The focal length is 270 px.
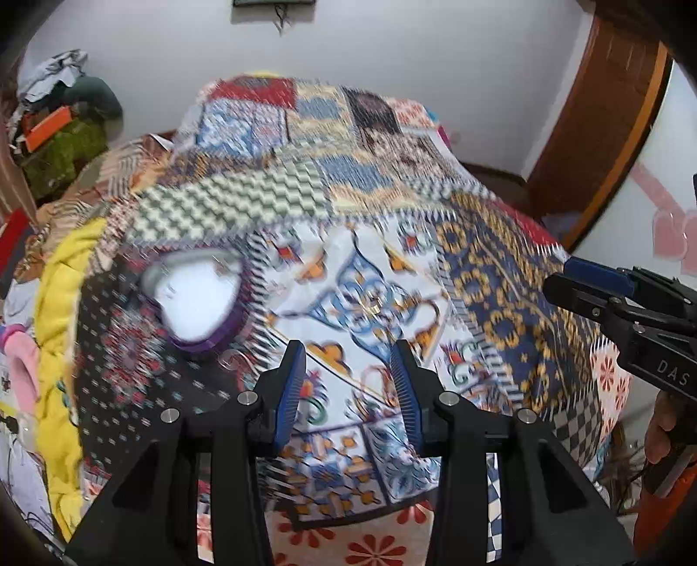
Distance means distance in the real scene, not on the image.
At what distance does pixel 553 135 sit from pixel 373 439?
7.603ft

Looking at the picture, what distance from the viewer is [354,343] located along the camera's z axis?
0.220m

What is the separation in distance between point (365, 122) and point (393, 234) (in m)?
0.494

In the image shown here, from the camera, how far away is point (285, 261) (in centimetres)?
26.0

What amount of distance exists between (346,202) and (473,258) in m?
0.166

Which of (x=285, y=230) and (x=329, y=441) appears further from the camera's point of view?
(x=285, y=230)

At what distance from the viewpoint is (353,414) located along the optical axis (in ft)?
0.593

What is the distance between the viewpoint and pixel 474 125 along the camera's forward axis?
1.502m

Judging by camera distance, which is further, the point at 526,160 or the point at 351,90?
the point at 526,160

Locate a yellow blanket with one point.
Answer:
[61, 305]

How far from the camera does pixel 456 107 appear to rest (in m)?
1.382

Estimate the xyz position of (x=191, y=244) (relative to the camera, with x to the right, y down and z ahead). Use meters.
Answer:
(-0.174, -0.039, 0.255)

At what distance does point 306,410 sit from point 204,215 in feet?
0.781

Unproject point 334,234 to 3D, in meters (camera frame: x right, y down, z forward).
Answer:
(-0.015, -0.047, 0.268)

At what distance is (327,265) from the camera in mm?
259

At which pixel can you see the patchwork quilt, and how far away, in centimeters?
[392, 244], 28.4 centimeters

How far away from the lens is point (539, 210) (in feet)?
5.484

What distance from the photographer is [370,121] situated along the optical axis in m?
0.628

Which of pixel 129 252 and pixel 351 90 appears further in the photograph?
pixel 351 90
